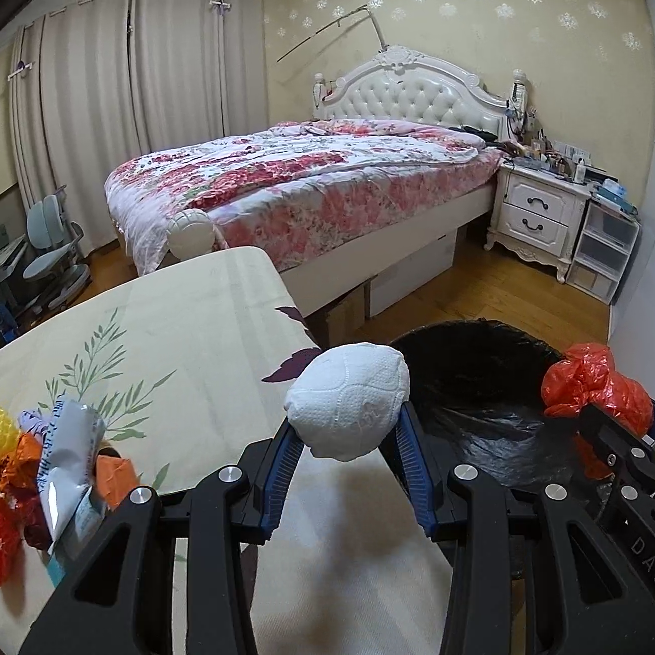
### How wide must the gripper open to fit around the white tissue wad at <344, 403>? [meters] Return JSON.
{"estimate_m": 0.038}

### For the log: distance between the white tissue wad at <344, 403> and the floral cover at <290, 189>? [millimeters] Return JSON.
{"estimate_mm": 660}

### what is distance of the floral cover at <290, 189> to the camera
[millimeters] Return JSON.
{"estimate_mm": 638}

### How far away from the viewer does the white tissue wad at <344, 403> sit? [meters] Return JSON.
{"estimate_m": 0.100}

